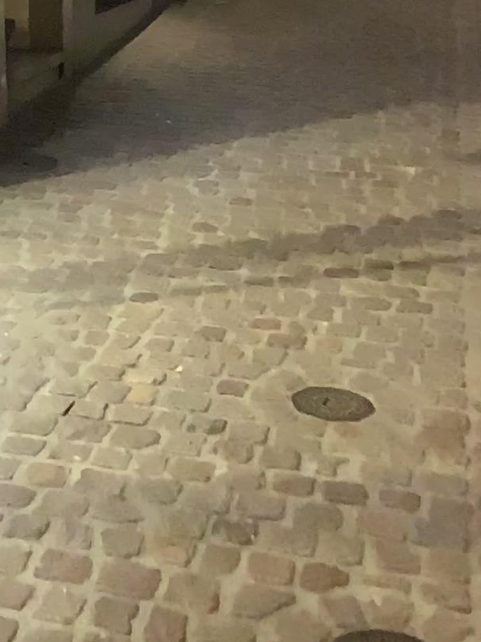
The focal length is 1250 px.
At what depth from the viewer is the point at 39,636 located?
2111 millimetres

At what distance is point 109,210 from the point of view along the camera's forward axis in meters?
4.36

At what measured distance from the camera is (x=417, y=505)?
2591 millimetres

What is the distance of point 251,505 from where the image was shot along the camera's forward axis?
2.55 meters

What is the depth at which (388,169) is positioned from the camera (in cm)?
491

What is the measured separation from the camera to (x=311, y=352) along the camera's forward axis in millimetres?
3260

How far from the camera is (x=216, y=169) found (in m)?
4.89

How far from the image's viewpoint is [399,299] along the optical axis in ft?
11.9

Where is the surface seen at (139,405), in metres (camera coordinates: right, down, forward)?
(-0.24, 0.20, 2.93)

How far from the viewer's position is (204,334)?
11.0 feet
